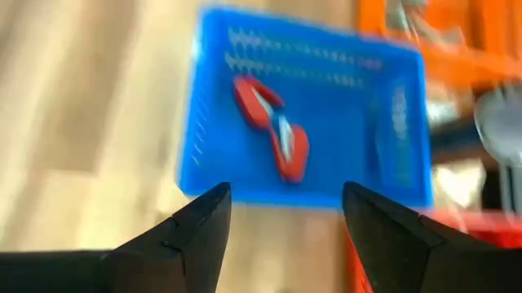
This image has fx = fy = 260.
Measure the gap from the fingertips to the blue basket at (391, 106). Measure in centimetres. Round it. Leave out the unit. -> 13
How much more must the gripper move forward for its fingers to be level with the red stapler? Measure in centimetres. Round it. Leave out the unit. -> 10
